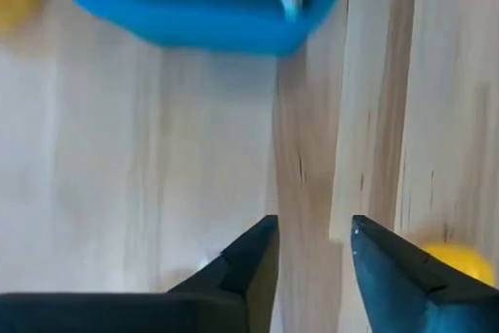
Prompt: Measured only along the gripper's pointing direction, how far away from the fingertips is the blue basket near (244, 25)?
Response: 6.8 cm

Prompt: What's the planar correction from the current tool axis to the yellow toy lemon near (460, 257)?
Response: Right: 9.1 cm / down: 5.3 cm

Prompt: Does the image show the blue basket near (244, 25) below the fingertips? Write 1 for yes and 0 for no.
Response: 0

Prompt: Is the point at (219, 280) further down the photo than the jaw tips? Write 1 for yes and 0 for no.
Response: 1

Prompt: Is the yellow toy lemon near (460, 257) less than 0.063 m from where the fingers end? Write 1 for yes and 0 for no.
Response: 0

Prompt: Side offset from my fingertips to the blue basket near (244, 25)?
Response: Left: 3.2 cm

